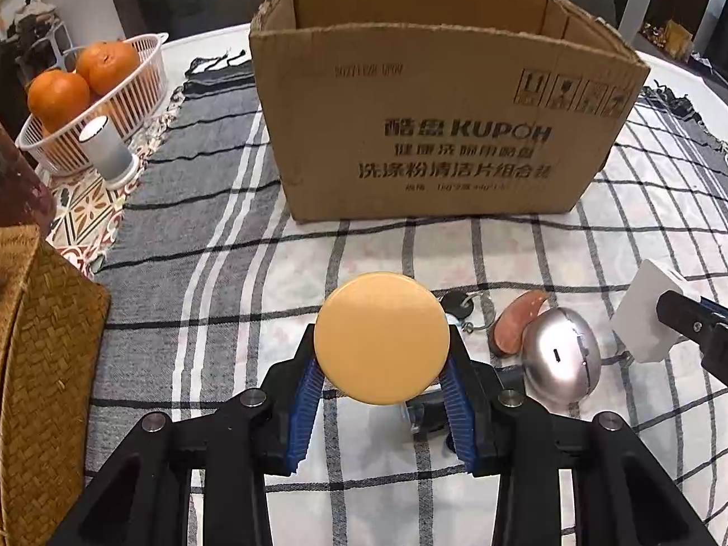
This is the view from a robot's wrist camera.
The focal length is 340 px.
<question>Grasp planning: width of the round yellow lid at pixel (379, 333)?</question>
<answer>approx. 3.8 centimeters</answer>
<question>What is the depth value of the round yellow lid at pixel (379, 333)?</question>
<answer>approx. 9.4 centimeters</answer>
<question>Please tell me the depth of the cardboard box at pixel (411, 93) as seen from the camera.</question>
<answer>approx. 16.1 centimeters</answer>
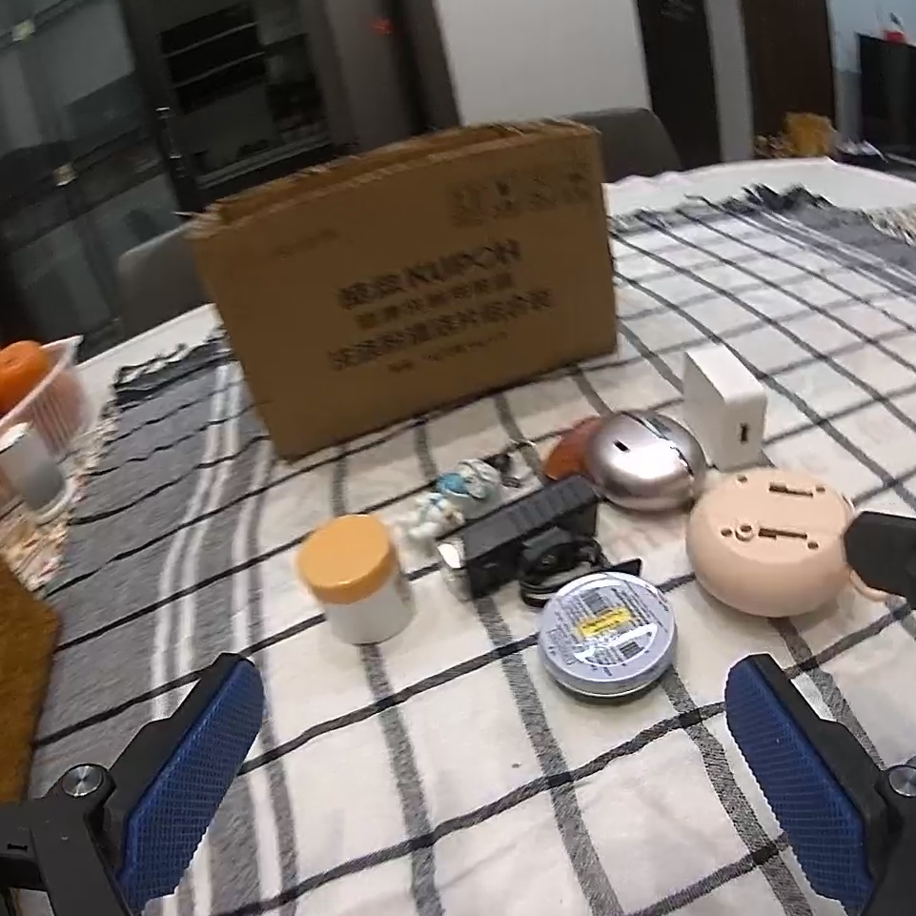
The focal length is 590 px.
<question>Grasp planning: width of the orange lid at pixel (347, 559)?</question>
<answer>approx. 3.7 centimeters</answer>
<question>What is the depth value of the orange lid at pixel (347, 559)?</question>
<answer>approx. 21.9 centimeters</answer>
<question>Please tell me the depth of the cardboard box at pixel (390, 284) as seen from the camera.</question>
<answer>approx. 29.6 centimeters</answer>
